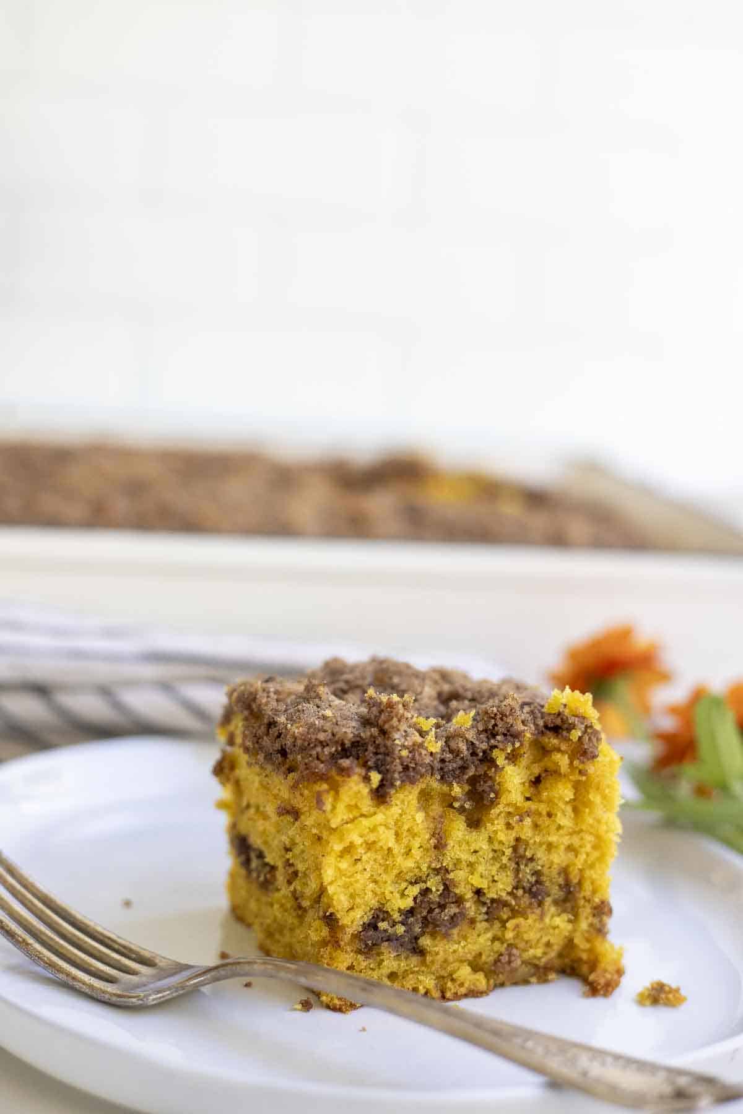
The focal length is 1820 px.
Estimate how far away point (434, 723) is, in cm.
32.4
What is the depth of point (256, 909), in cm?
34.0
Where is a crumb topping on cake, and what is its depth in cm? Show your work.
Location: (400, 724)
Opposite edges: (223, 721), (597, 728)
Apparent size = √((597 − 223)² + (728 − 721)²) = 374 px
Physical size ≈ 6.7 cm
Depth = focal length × physical size ÷ apparent size = 1820 × 6.7 ÷ 374 = 32.6 cm
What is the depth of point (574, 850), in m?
0.338
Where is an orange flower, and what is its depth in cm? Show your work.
Location: (615, 666)
Opposite edges: (578, 643), (649, 707)
Apparent size = √((649 − 578)² + (707 − 643)²) = 96 px
Physical size ≈ 2.3 cm
Depth = focal length × physical size ÷ apparent size = 1820 × 2.3 ÷ 96 = 43.6 cm
